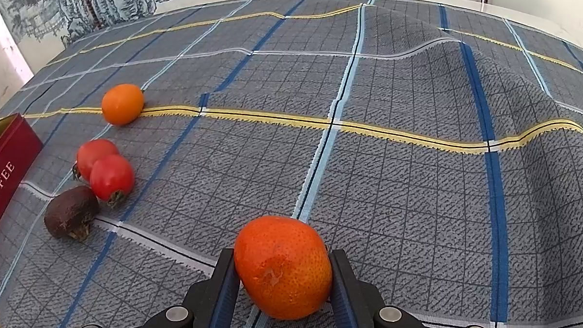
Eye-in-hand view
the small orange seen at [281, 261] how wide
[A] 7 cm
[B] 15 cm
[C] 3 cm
[C] 3 cm
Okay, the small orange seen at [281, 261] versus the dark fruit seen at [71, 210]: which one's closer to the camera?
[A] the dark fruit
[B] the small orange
[B] the small orange
